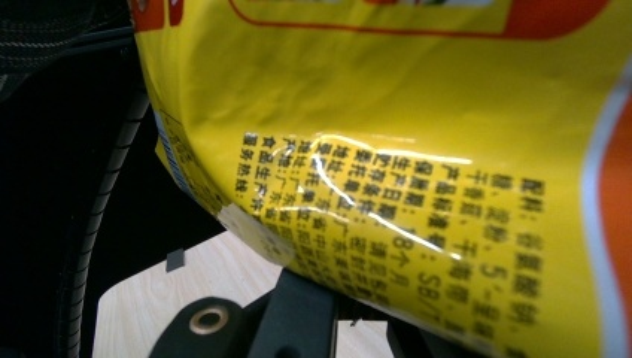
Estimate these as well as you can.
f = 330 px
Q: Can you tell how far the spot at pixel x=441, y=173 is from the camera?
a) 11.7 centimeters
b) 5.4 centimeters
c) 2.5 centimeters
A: b
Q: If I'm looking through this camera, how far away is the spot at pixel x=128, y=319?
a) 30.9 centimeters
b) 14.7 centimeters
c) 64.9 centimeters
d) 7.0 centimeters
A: a
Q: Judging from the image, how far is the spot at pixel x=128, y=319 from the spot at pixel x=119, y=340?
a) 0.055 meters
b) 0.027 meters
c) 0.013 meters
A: b
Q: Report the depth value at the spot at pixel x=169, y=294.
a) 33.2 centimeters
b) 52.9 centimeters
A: a
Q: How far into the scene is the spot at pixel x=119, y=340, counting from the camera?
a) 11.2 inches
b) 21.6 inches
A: a
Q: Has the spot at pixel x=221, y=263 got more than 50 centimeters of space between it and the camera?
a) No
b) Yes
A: a
